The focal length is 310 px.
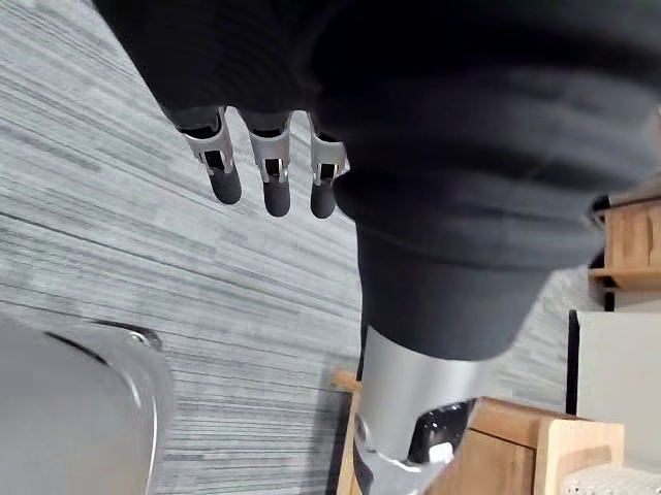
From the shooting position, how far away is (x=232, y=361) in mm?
584

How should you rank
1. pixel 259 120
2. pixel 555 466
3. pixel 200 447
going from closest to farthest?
pixel 259 120 → pixel 555 466 → pixel 200 447

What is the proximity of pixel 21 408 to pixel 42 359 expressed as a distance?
0.091 feet

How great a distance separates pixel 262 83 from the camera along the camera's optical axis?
0.070 metres

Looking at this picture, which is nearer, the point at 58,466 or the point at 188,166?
the point at 58,466

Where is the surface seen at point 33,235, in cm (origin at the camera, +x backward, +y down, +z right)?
(-44.1, -3.0, -43.4)

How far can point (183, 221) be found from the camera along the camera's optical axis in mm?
549

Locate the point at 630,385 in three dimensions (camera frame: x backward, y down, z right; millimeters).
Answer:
(-1449, 606, 1378)

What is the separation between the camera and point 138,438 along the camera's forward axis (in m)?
0.132

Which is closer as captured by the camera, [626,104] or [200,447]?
[626,104]

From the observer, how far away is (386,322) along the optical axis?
7.0 centimetres

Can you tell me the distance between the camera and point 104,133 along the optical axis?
49.8 cm

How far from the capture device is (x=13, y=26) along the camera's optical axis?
0.440 metres

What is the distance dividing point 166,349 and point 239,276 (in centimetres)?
16.9

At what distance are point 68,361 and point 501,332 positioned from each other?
0.144 metres

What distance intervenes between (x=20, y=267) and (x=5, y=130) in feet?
0.646

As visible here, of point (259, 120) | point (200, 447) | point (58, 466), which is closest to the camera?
point (58, 466)

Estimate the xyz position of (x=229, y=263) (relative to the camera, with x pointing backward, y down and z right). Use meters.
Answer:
(-0.590, 0.013, -0.207)

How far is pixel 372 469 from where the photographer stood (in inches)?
3.40

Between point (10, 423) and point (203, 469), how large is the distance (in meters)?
0.596

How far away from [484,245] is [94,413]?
134 millimetres

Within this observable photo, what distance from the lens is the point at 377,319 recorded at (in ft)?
0.235
